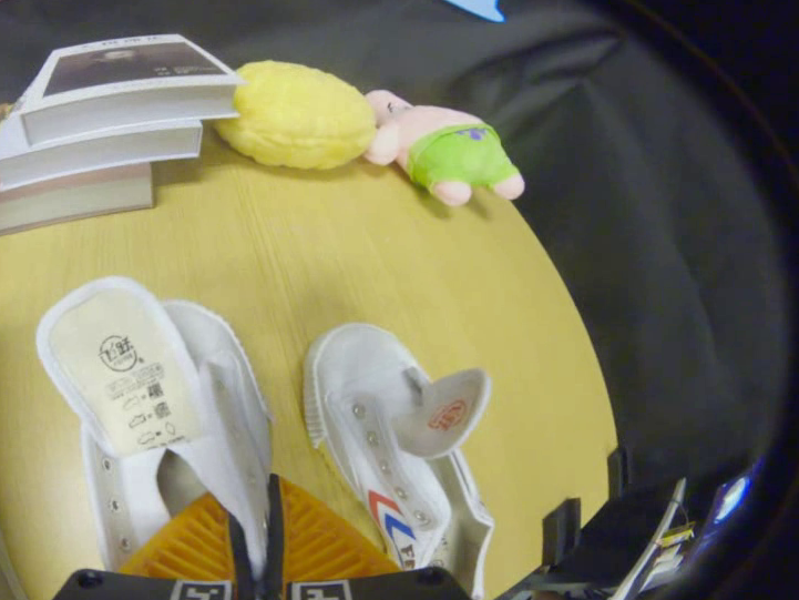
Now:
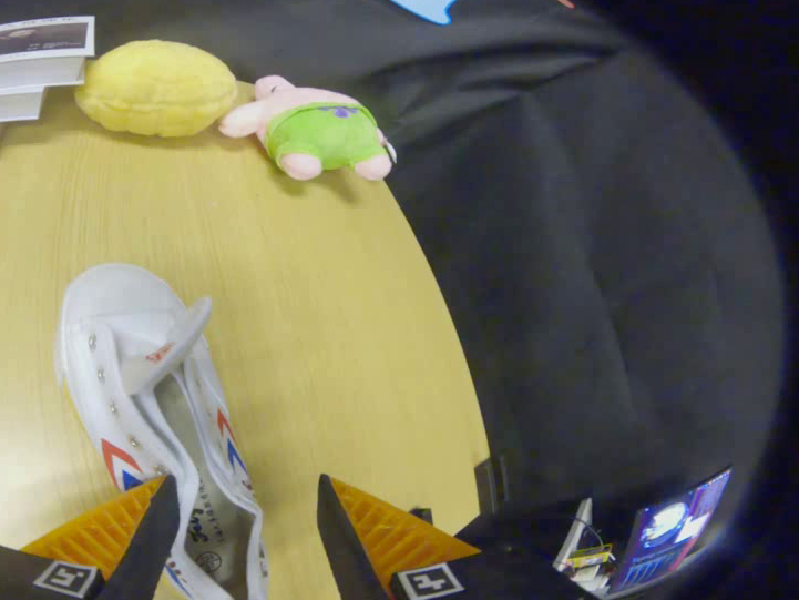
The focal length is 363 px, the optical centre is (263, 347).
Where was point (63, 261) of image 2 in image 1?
[278, 312]
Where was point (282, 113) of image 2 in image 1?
[422, 139]
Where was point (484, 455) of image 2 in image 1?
[614, 445]
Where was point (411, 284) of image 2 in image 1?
[551, 296]
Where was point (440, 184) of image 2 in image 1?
[535, 180]
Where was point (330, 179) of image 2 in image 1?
[466, 197]
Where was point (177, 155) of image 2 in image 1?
[338, 189]
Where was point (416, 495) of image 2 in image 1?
[566, 487]
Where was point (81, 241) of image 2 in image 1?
[288, 290]
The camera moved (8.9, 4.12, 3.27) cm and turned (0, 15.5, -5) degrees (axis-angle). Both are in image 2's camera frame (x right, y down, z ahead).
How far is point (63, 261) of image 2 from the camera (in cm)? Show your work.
Same point in image 1: (278, 312)
Lens distortion: too large to triangulate
Depth by eye ≈ 23.4 cm
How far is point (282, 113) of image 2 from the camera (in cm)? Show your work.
Same point in image 1: (422, 139)
Lens distortion: too large to triangulate
Depth by eye ≈ 32.3 cm
